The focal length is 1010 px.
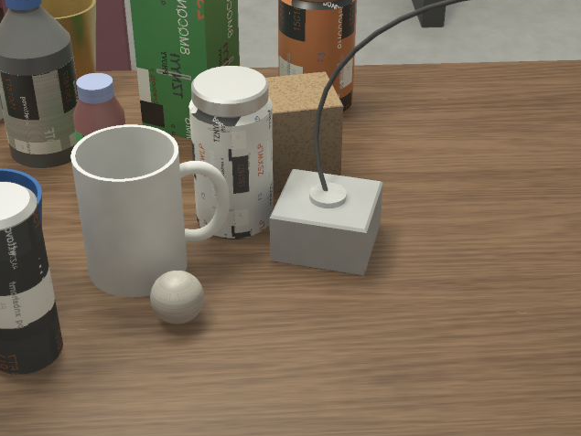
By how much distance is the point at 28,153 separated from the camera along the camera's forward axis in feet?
3.02

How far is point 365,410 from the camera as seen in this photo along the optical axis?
684 millimetres

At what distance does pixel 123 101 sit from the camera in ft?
3.38

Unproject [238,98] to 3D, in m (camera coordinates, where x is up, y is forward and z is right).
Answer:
(0.090, 0.765, -0.039)

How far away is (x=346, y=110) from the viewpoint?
1.02 metres

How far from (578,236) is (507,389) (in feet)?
0.66

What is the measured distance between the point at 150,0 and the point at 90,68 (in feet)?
0.49

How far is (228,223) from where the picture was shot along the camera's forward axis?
2.704ft

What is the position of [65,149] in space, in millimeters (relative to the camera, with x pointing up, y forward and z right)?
(63, 927, -205)

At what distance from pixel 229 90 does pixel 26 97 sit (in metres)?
0.21

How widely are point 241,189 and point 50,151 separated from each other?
8.46 inches

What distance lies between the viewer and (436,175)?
919 millimetres

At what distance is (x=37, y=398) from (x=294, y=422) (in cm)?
17.8

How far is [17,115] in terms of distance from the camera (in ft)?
2.95

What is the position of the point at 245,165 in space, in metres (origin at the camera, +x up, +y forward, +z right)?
(0.041, 0.794, -0.035)

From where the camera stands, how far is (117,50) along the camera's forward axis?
2.44m

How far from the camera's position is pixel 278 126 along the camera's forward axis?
0.86 m
